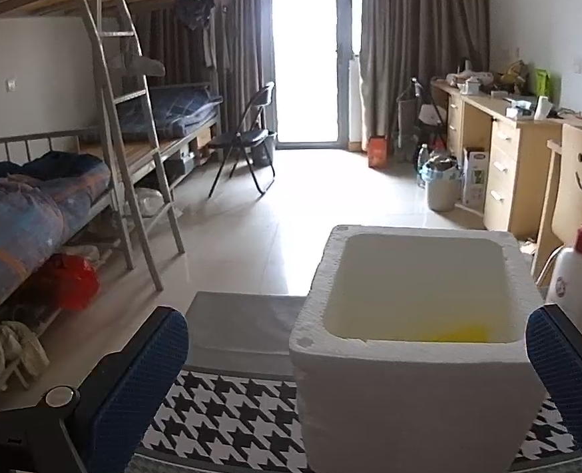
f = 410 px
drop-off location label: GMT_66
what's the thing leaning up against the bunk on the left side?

It's a metal ladder.

Tell which is farther away: the point at (120, 198) or the houndstooth-covered desk at pixel (234, 432).

The point at (120, 198)

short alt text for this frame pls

Gripper over an open box in a dorm-style room

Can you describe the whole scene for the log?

A gripper with two dark blue fingers is at an open white foam box with something yellow inside, set on a black and white patterned surface. Behind it is a room with bunk beds on the left, wooden desks on the right and a folding chair near the back. Bright light comes through a glass door between grey-brown curtains.

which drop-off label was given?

The drop-off label is GMT_66.

